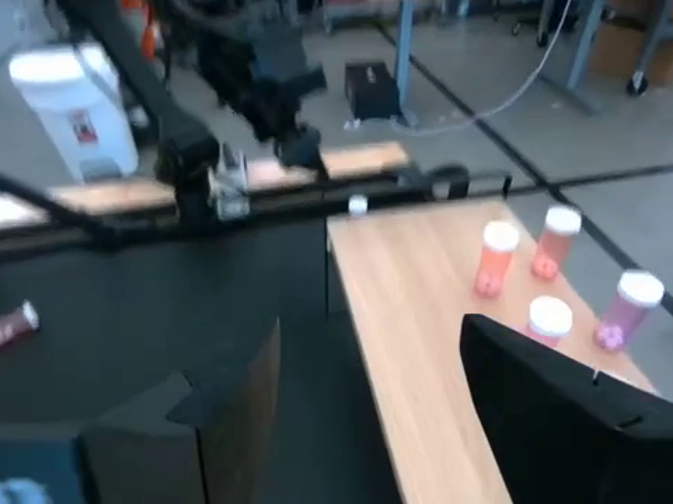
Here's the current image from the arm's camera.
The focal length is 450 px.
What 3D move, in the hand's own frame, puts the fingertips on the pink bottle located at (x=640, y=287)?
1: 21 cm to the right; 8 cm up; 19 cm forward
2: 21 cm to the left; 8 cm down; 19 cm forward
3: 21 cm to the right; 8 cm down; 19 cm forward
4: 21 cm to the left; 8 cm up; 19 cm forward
3
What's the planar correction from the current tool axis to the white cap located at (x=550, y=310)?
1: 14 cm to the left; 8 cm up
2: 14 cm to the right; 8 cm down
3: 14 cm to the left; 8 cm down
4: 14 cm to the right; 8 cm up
2
